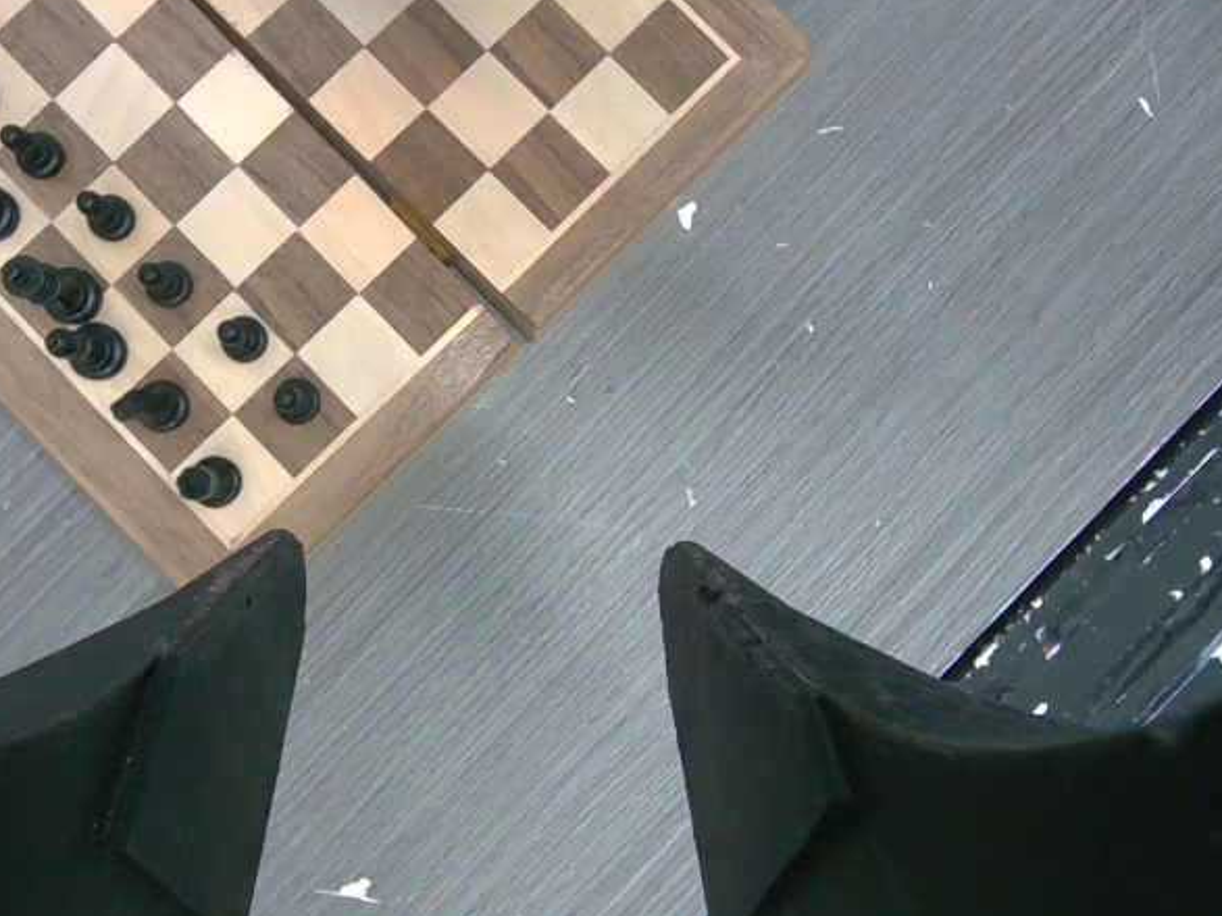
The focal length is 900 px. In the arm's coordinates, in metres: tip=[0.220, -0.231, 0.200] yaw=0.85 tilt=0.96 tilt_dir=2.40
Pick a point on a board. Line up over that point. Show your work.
Board: pixel (109, 63)
Spot straight below the gripper: (474, 539)
Gap right in the image ≈ -0.126 m
Gap up in the image ≈ 0.165 m
Image right, in the arm's axes = (cos(yaw), sin(yaw)) = (cos(0.85), sin(0.85)) = (0.660, 0.751)
Image up, in the arm's axes = (-sin(yaw), cos(yaw)) = (-0.751, 0.660)
Move = gap right × image right + gap up × image up = -0.126 × (0.660, 0.751) + 0.165 × (-0.751, 0.660) = (-0.207, 0.014) m
Target = tip + move = (0.220, -0.231) + (-0.207, 0.014) = (0.013, -0.217) m
Length of the move = √((-0.207)² + 0.014²) = 0.207 m
Lined up before moving (within 0.02 m)? 0.207 ≥ 0.02, so no
